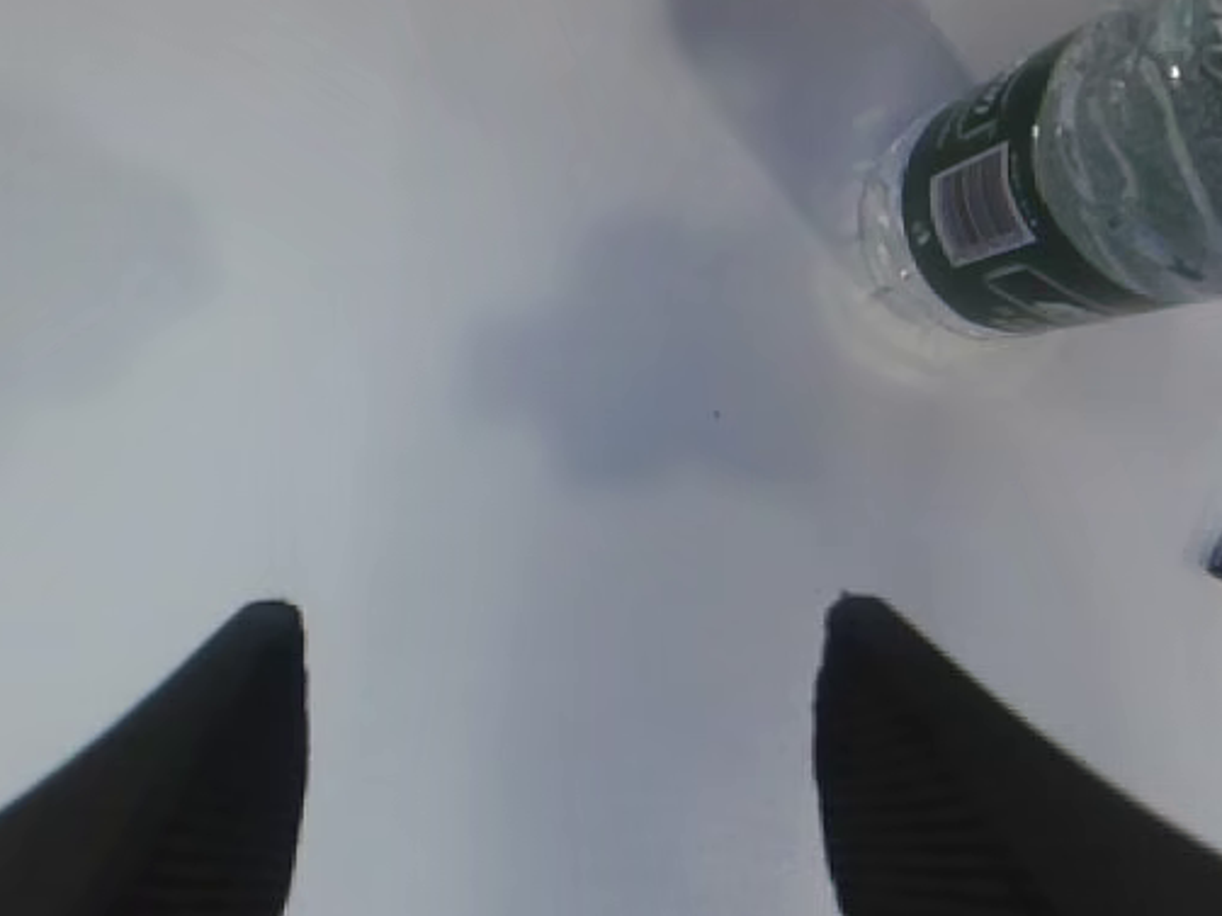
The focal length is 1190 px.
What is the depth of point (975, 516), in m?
0.300
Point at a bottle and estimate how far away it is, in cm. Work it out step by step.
Location: (1133, 173)
Edges: (1078, 30), (1131, 312)
Size in the image = sqrt((1131 - 1078)^2 + (312 - 30)^2) = 287 px
True size: about 5.3 cm
Distance = focal length * true size / size in the image = 1190 * 5.3 / 287 = 22.0 cm
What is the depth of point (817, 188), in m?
0.297
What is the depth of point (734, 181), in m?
0.293
